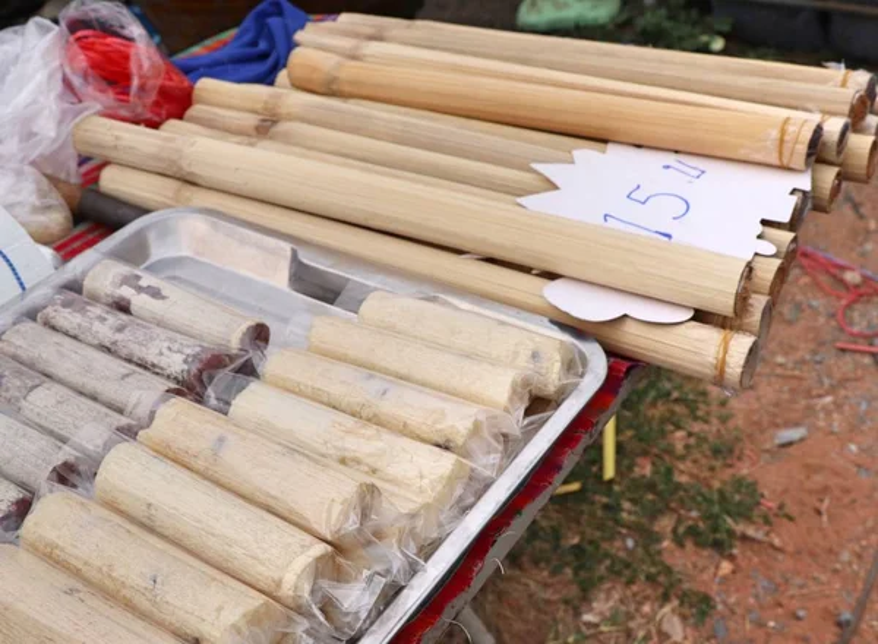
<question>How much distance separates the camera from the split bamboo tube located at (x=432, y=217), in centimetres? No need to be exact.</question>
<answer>The split bamboo tube located at (x=432, y=217) sits about 88cm away.</answer>
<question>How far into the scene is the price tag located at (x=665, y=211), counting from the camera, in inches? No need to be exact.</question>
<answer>That's 34in.</answer>
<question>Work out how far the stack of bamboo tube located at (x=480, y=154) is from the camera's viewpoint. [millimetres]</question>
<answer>The camera is 949mm from the stack of bamboo tube located at (x=480, y=154).</answer>
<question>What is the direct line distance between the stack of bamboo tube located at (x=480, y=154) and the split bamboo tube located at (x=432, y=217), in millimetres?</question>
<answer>About 94mm apart.</answer>
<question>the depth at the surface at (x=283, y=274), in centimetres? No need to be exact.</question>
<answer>The depth is 90cm.</answer>
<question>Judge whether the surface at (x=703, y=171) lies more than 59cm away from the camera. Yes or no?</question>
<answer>yes</answer>
